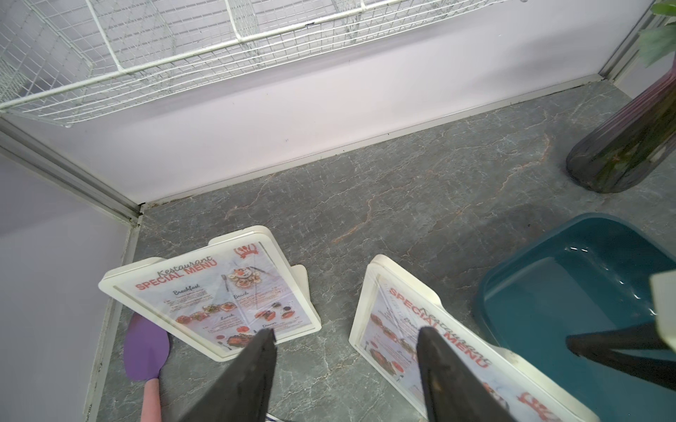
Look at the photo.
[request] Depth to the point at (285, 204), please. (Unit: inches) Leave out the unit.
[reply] 19.5
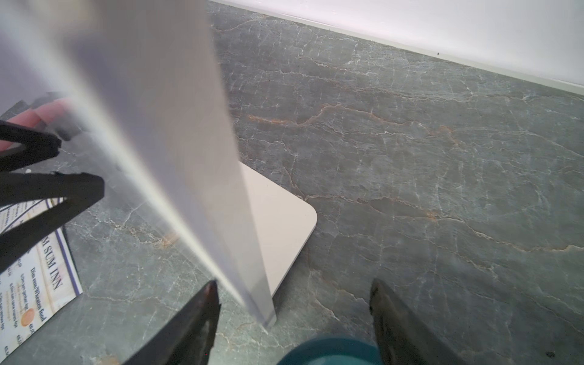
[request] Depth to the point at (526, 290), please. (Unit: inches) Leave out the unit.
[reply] 6.4
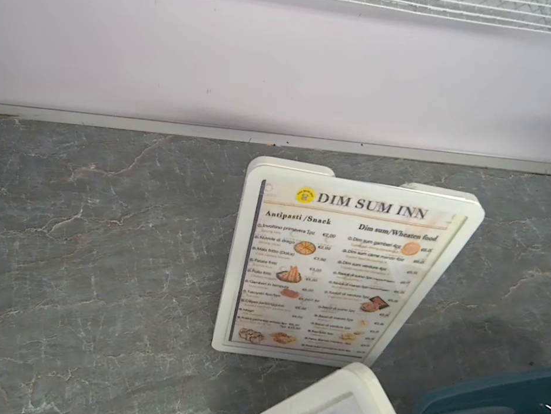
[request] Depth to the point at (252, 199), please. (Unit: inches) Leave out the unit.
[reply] 10.9
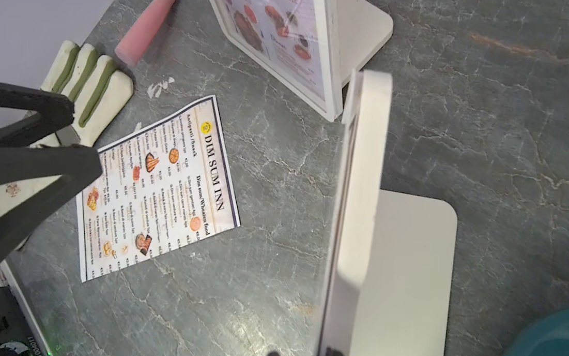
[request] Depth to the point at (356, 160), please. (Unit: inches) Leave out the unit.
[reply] 3.4
